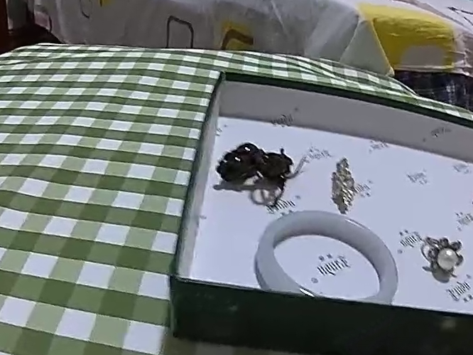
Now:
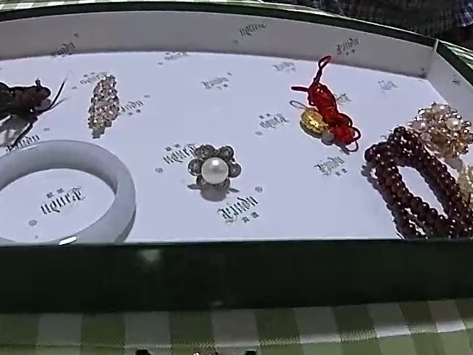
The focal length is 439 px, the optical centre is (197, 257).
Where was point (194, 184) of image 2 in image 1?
[428, 267]
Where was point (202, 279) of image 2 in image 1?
[467, 341]
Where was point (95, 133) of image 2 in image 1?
[341, 209]
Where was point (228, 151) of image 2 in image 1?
[457, 245]
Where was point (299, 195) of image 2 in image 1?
out of view
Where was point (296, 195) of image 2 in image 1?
out of view
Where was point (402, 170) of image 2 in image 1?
out of view
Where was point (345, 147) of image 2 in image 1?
out of view
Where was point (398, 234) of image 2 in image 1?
out of view
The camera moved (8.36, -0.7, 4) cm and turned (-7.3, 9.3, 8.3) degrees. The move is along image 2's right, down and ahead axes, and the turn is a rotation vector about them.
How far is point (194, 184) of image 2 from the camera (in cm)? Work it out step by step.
In image 1: (428, 267)
Lens distortion: too large to triangulate
Depth by eye ≈ 18.1 cm
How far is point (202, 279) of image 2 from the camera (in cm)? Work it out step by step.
In image 1: (467, 341)
Lens distortion: too large to triangulate
Depth by eye ≈ 12.7 cm
